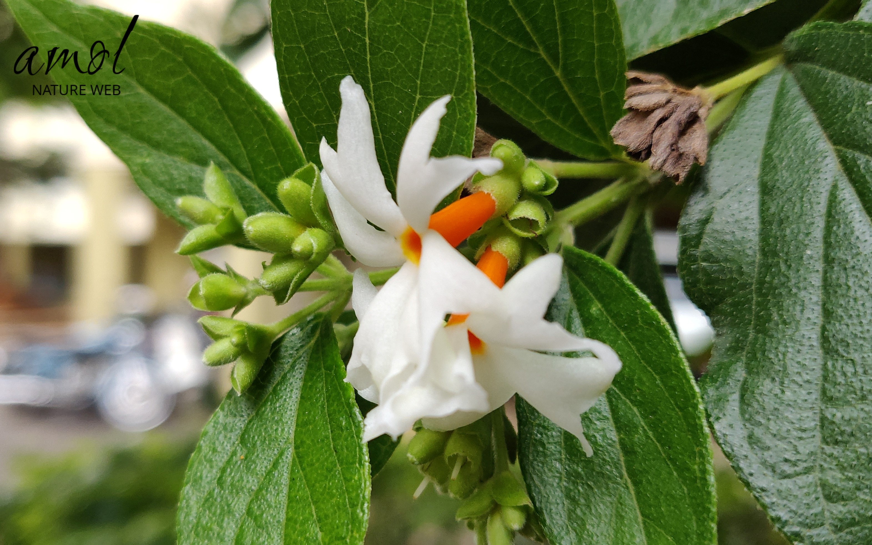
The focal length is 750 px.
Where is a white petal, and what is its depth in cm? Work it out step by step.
Pixel: (361, 161)
Endpoints: (340, 83), (394, 235)
Size in the image = √((394 − 340)² + (235 − 83)²) = 161 px
Actual size ≈ 1.4 cm
Depth = focal length × actual size / size in the image = 750 × 1.4 / 161 = 6.5 cm
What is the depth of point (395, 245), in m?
0.066
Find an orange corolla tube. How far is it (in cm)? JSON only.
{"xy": [497, 277], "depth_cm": 7.1}
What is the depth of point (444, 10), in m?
0.072
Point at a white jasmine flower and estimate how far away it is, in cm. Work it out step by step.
Pixel: (396, 238)
Endpoints: (349, 76), (396, 434)
Size in the image = √((396 − 349)² + (434 − 76)²) = 361 px
Actual size ≈ 3.0 cm
Depth = focal length × actual size / size in the image = 750 × 3.0 / 361 = 6.2 cm
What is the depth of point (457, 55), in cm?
7.3
